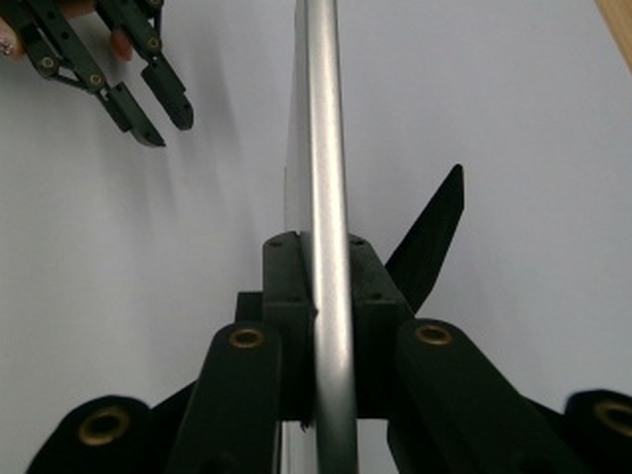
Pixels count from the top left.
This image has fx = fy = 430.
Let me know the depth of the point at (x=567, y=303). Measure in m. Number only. 0.296
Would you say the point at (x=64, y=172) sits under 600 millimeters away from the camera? Yes
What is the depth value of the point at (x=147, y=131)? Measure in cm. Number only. 23.0
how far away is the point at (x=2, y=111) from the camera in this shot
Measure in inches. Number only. 11.4
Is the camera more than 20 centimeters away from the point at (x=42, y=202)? Yes
